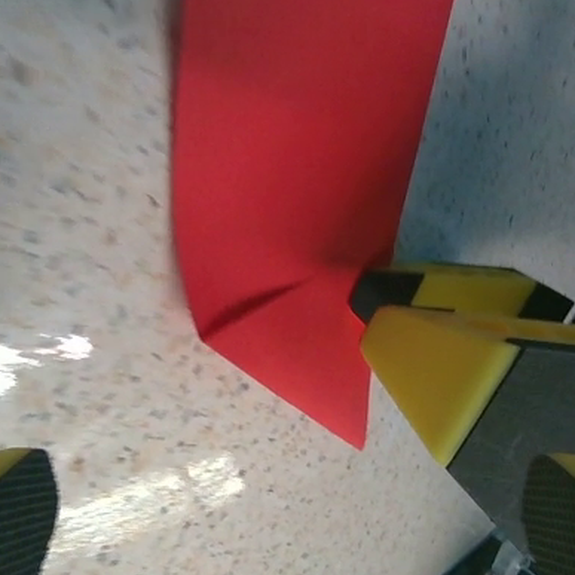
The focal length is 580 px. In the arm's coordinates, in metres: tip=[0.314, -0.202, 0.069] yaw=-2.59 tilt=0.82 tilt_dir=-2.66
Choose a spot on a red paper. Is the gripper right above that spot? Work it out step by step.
Red paper: pixel (315, 12)
Spot straight below the gripper: (94, 328)
Offset right in the picture ≈ 0.067 m
Offset up in the picture ≈ 0.060 m
Picture right, in the arm's axes = (cos(yaw), sin(yaw)) = (cos(-2.59), sin(-2.59)) = (-0.852, -0.524)
Picture up, in the arm's axes = (-sin(yaw), cos(yaw)) = (0.524, -0.852)
Move = offset right × picture right + offset up × picture up = 0.067 × (-0.852, -0.524) + 0.060 × (0.524, -0.852) = (-0.026, -0.086) m
Target = tip + move = (0.314, -0.202) + (-0.026, -0.086) = (0.288, -0.288) m
Distance to move = √((-0.026)² + (-0.086)²) = 0.090 m
Lined up (within 0.02 m)? 0.090 ≥ 0.02, so no
